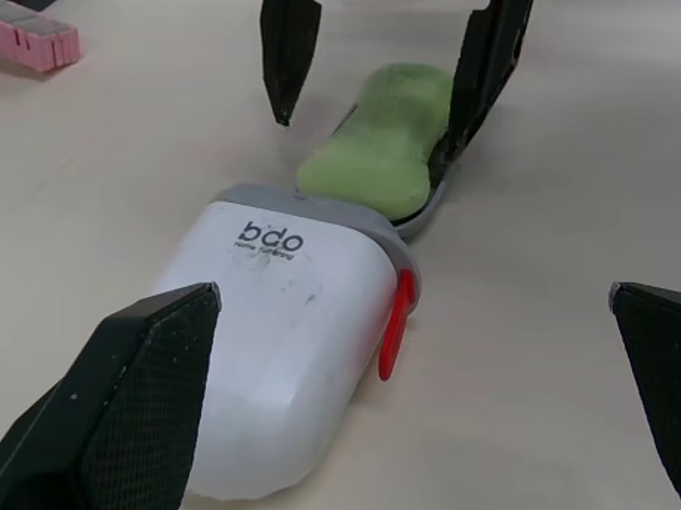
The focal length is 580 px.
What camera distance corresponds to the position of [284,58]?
0.223 meters

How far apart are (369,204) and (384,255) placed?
4.2 cm

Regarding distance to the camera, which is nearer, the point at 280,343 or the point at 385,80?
the point at 280,343

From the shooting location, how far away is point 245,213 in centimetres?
17.6

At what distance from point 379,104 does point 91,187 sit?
136mm

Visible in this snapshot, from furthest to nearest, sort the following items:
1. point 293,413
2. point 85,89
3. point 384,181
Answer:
point 85,89, point 384,181, point 293,413

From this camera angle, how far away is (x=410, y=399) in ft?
0.555

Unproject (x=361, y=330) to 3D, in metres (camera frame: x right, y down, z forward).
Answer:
(0.006, 0.020, 0.156)

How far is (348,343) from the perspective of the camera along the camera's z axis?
0.151m

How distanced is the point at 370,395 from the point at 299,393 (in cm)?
4.2

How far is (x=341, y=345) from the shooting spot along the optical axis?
0.148 meters

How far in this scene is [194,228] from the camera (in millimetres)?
178

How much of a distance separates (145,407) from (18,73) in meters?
0.355

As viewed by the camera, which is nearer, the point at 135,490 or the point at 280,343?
the point at 135,490

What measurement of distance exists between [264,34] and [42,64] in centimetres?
18.4

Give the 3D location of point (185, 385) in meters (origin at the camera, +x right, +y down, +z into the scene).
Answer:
(-0.023, 0.019, 0.086)

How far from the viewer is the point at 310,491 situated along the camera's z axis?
154 mm

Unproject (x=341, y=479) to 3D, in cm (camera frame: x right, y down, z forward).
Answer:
(0.0, 6.1, 15.5)

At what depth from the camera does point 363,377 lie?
17.8 centimetres

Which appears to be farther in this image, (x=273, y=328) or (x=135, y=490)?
(x=273, y=328)

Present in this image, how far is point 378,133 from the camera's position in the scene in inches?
8.56

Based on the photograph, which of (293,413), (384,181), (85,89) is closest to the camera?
(293,413)
